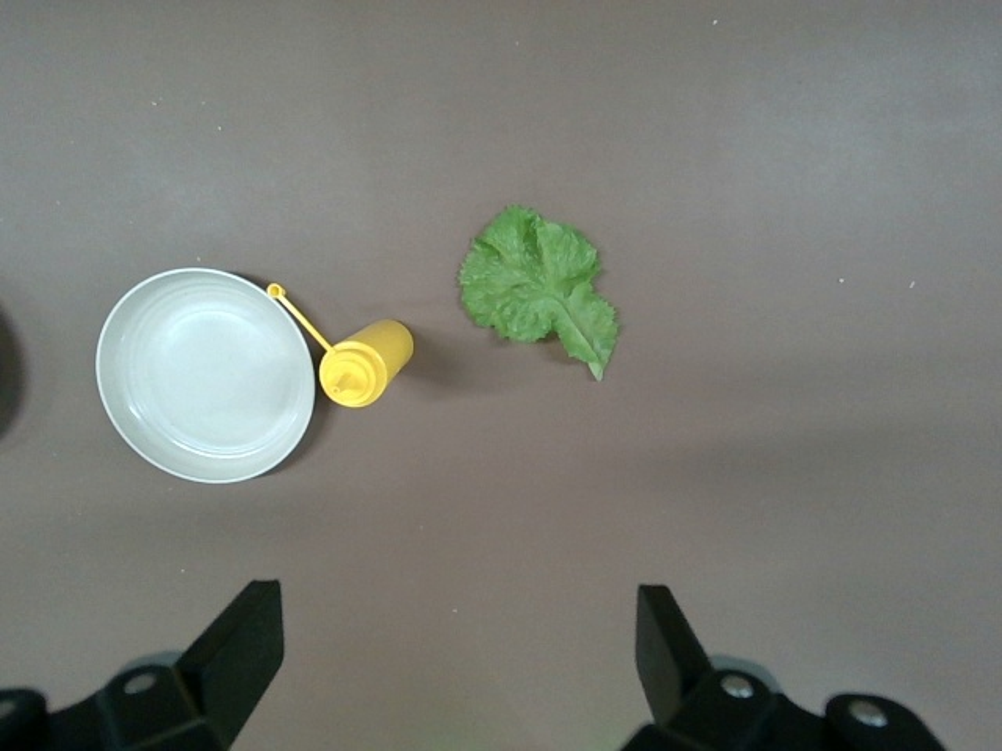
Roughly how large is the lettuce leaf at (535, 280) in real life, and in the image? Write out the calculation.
Real size: about 14.3 cm
Endpoints: (469, 251), (616, 317)
Apparent size = sqrt((616 - 469)^2 + (317 - 251)^2) = 161 px
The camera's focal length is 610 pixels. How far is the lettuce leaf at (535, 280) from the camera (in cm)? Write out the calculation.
Depth = focal length * real size / apparent size = 610 * 14.3 / 161 = 54.2 cm
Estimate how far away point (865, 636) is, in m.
0.606
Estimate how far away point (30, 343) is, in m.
0.560
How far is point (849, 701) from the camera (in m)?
0.099
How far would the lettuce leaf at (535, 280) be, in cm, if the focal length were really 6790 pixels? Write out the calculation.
Depth = focal length * real size / apparent size = 6790 * 14.3 / 161 = 603.1 cm
